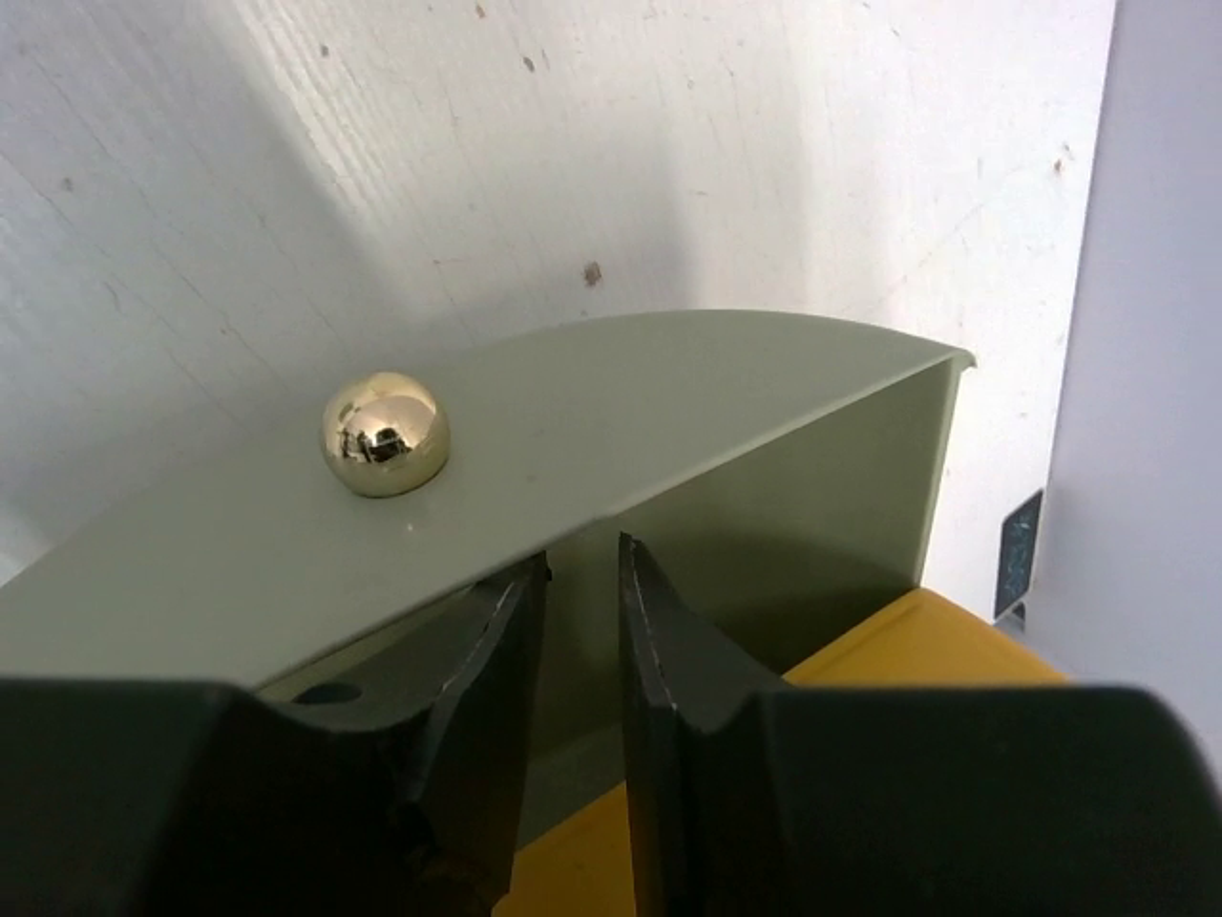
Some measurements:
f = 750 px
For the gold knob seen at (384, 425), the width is 0.8 inches.
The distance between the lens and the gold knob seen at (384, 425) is 5.0 inches.
